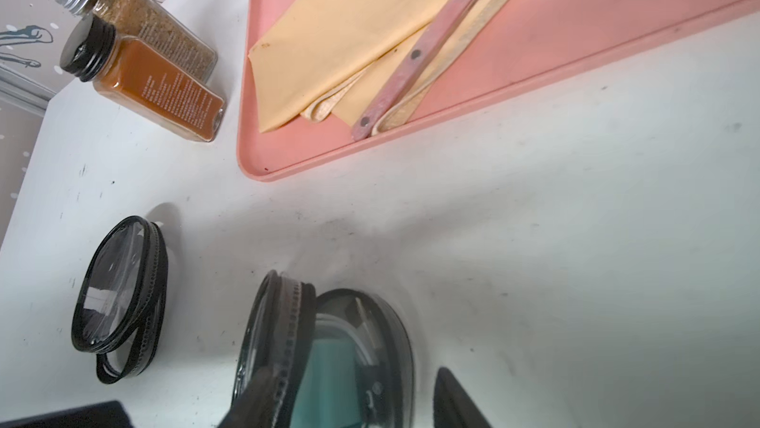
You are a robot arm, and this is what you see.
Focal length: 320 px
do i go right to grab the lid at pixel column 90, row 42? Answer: no
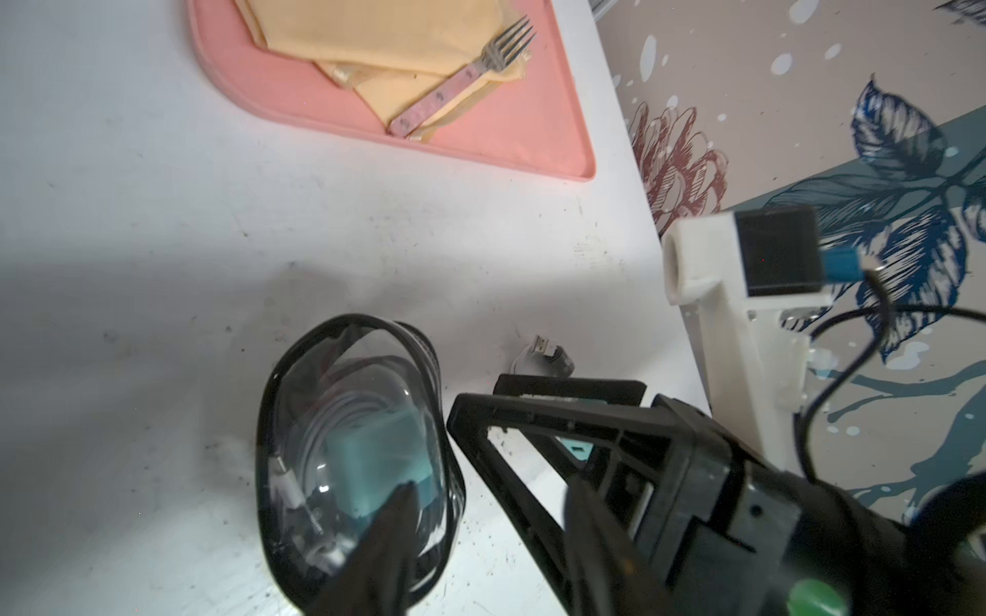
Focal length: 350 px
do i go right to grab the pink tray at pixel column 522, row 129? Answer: yes
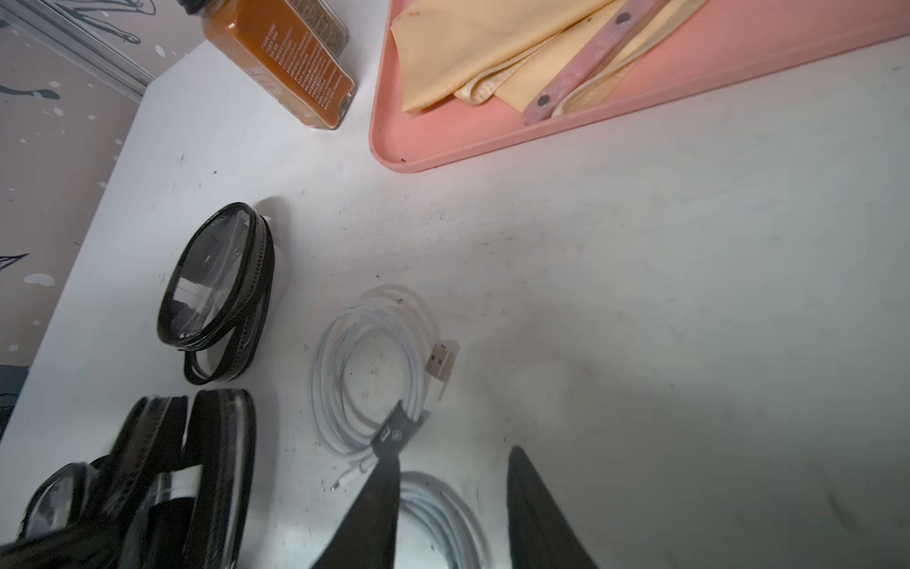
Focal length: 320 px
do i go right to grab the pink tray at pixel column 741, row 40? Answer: yes
